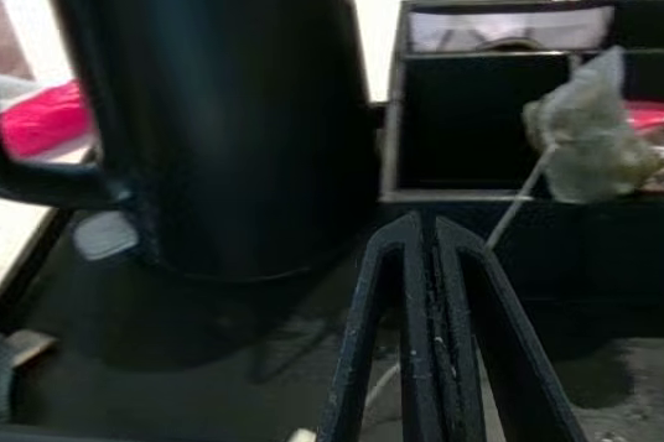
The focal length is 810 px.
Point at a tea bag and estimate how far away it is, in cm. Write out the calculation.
Location: (601, 161)
Endpoints: (570, 81), (613, 197)
Size in the image = sqrt((613 - 570)^2 + (197 - 81)^2) = 124 px
True size: about 4.7 cm
Depth = focal length * true size / size in the image = 810 * 4.7 / 124 = 30.7 cm
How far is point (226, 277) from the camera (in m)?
0.385
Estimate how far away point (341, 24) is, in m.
0.343
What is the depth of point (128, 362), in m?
0.360
